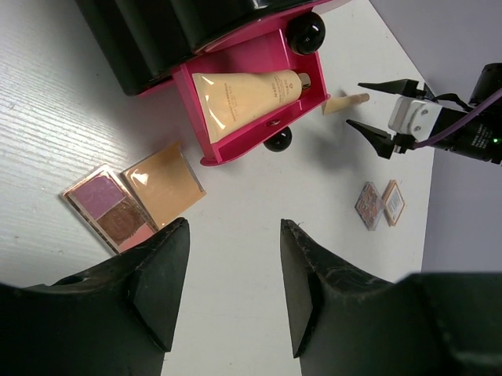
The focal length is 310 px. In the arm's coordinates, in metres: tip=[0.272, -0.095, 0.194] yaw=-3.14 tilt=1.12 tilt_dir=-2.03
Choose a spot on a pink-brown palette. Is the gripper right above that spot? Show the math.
Pink-brown palette: at (110, 207)
Going straight down, the gripper lands at: (110, 217)
Error right in the image ~ 0.000 m
Error up in the image ~ 0.008 m
Image right, in the arm's axes = (cos(yaw), sin(yaw)) = (cos(-3.14), sin(-3.14)) = (-1.000, -0.002)
Image up, in the arm's axes = (-sin(yaw), cos(yaw)) = (0.002, -1.000)
Move = error right * image right + error up * image up = 0.000 * (-1.000, -0.002) + 0.008 * (0.002, -1.000) = (0.000, -0.008) m
Target = tip + move = (0.272, -0.095) + (0.000, -0.008) = (0.272, -0.103) m
Length of the move = sqrt(0.000**2 + (-0.008)**2) = 0.008 m
Lined up (within 0.02 m)? 0.008 < 0.02, so yes
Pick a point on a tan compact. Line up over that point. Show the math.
Tan compact: at (165, 182)
Going straight down, the gripper lands at: (110, 217)
Error right in the image ~ 0.051 m
Error up in the image ~ 0.035 m
Image right, in the arm's axes = (cos(yaw), sin(yaw)) = (cos(-3.14), sin(-3.14)) = (-1.000, -0.002)
Image up, in the arm's axes = (-sin(yaw), cos(yaw)) = (0.002, -1.000)
Move = error right * image right + error up * image up = 0.051 * (-1.000, -0.002) + 0.035 * (0.002, -1.000) = (-0.051, -0.035) m
Target = tip + move = (0.272, -0.095) + (-0.051, -0.035) = (0.221, -0.130) m
Length of the move = sqrt((-0.051)**2 + (-0.035)**2) = 0.062 m
Lined up before moving (within 0.02 m)? 0.062 >= 0.02, so no
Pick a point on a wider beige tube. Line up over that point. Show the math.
Wider beige tube: at (247, 95)
Going straight down, the gripper lands at: (110, 217)
Error right in the image ~ 0.072 m
Error up in the image ~ 0.102 m
Image right, in the arm's axes = (cos(yaw), sin(yaw)) = (cos(-3.14), sin(-3.14)) = (-1.000, -0.002)
Image up, in the arm's axes = (-sin(yaw), cos(yaw)) = (0.002, -1.000)
Move = error right * image right + error up * image up = 0.072 * (-1.000, -0.002) + 0.102 * (0.002, -1.000) = (-0.072, -0.102) m
Target = tip + move = (0.272, -0.095) + (-0.072, -0.102) = (0.200, -0.197) m
Length of the move = sqrt((-0.072)**2 + (-0.102)**2) = 0.125 m
Lined up before moving (within 0.02 m)? 0.125 >= 0.02, so no
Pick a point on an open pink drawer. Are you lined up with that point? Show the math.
Open pink drawer: at (303, 103)
Going straight down, the gripper lands at: (110, 217)
Error right in the image ~ 0.168 m
Error up in the image ~ 0.122 m
Image right, in the arm's axes = (cos(yaw), sin(yaw)) = (cos(-3.14), sin(-3.14)) = (-1.000, -0.002)
Image up, in the arm's axes = (-sin(yaw), cos(yaw)) = (0.002, -1.000)
Move = error right * image right + error up * image up = 0.168 * (-1.000, -0.002) + 0.122 * (0.002, -1.000) = (-0.168, -0.122) m
Target = tip + move = (0.272, -0.095) + (-0.168, -0.122) = (0.104, -0.217) m
Length of the move = sqrt((-0.168)**2 + (-0.122)**2) = 0.208 m
Lined up (within 0.02 m)? 0.208 >= 0.02, so no
